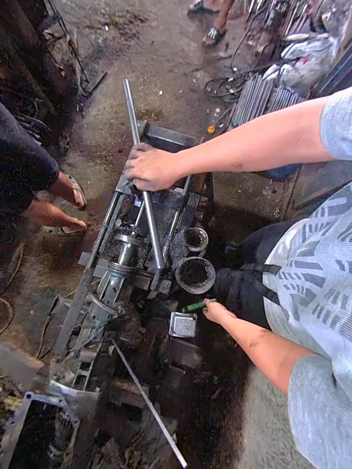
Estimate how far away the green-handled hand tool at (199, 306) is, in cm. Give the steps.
Edges: (181, 312), (216, 300)
Actual size across the view: about 12.7 cm
Size in the image = sqrt((216 - 181)^2 + (312 - 300)^2) = 37 px
Focal length: about 200 px
Depth = focal length * actual size / size in the image = 200 * 12.7 / 37 = 68.6 cm
